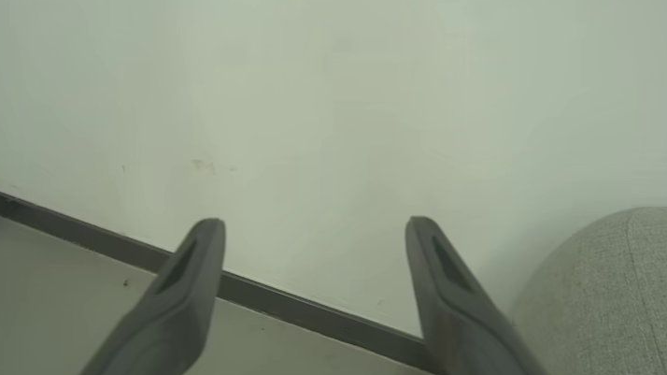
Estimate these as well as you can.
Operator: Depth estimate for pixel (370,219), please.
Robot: 48.7 centimeters
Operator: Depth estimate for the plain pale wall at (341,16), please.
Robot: 40.4 centimeters
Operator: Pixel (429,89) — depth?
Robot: 40.3 centimeters
